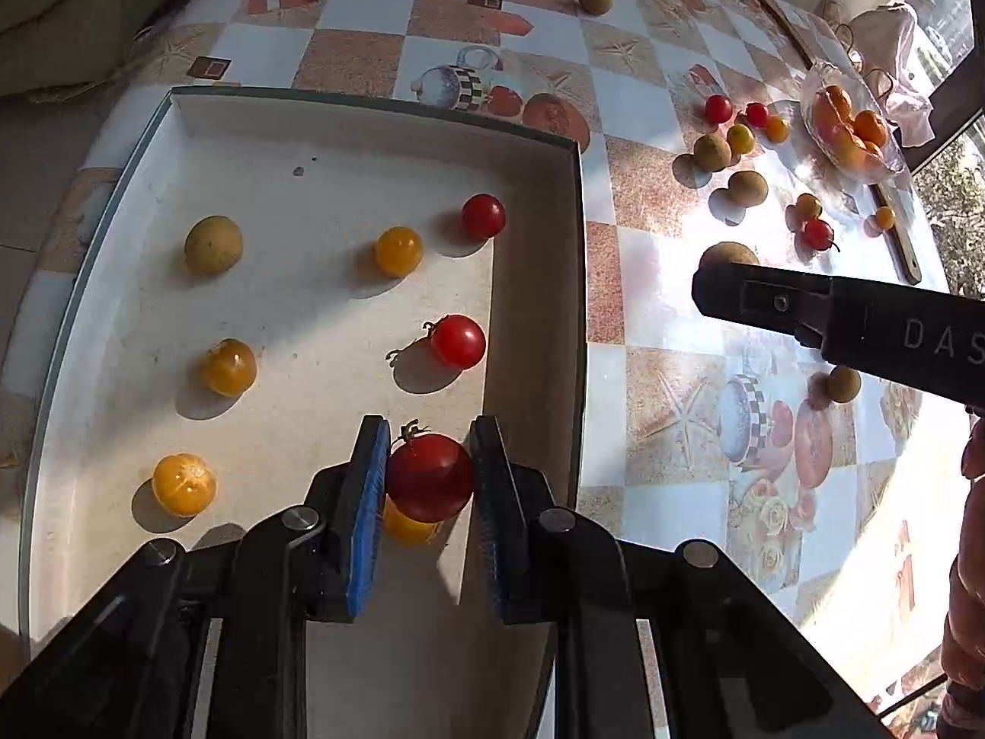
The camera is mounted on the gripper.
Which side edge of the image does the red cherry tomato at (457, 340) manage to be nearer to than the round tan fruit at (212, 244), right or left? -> Right
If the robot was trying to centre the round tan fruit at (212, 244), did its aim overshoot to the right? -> Yes
